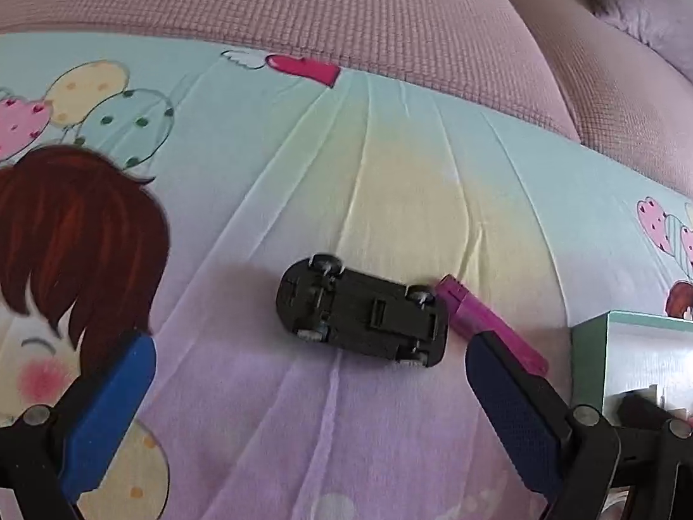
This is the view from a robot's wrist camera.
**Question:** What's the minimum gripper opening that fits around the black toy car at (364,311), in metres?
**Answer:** 0.033 m, roughly.

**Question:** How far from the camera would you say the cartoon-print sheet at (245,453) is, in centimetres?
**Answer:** I'd estimate 13.9 cm.

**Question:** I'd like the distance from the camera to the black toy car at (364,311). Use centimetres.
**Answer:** About 15.4 cm from the camera.

